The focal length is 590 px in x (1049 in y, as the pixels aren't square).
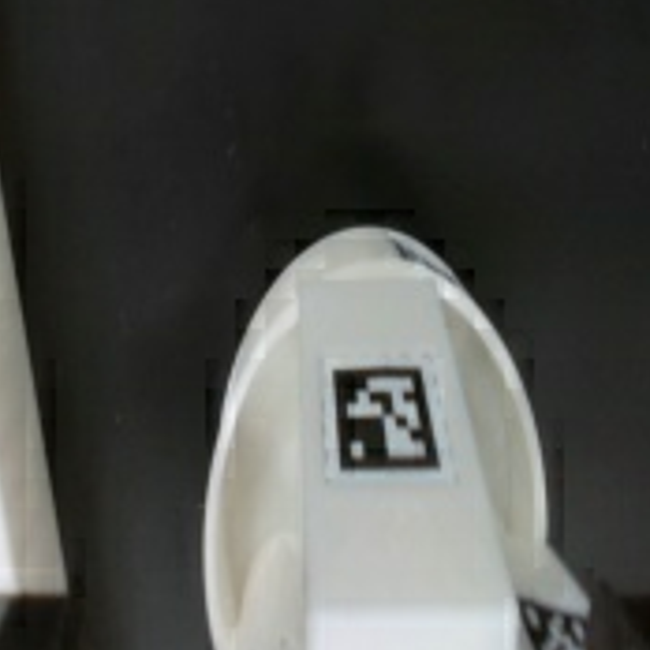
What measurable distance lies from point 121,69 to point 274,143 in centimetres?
4.8

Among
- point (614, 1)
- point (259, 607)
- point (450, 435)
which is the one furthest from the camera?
point (614, 1)

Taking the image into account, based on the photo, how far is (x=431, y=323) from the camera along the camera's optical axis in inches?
5.44

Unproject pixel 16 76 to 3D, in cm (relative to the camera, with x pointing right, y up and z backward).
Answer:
(-9.4, 4.2, -17.6)

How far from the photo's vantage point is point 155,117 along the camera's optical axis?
0.593 ft

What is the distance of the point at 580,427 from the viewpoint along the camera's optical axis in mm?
205

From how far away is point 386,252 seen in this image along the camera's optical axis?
0.171 metres

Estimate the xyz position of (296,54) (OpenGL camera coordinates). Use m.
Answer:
(-0.009, 0.047, -0.181)

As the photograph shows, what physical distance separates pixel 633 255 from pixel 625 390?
2.6 cm

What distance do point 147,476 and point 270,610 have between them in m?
0.060

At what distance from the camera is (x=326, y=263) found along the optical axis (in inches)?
6.66

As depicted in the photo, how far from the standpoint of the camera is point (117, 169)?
0.182 metres

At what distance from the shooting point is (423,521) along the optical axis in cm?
10.6

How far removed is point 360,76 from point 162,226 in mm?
68

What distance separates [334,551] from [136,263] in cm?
11.1

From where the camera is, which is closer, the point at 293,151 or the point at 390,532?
the point at 390,532

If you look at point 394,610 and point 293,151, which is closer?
point 394,610

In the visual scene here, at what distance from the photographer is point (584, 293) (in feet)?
0.651

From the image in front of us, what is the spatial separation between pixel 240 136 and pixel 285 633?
85 millimetres

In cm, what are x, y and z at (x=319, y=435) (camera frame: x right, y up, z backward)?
(-0.1, -1.2, -11.8)

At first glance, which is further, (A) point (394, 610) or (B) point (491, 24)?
(B) point (491, 24)

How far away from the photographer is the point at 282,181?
18.6cm

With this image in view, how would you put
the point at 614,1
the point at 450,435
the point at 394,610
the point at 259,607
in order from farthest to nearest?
the point at 614,1, the point at 259,607, the point at 450,435, the point at 394,610
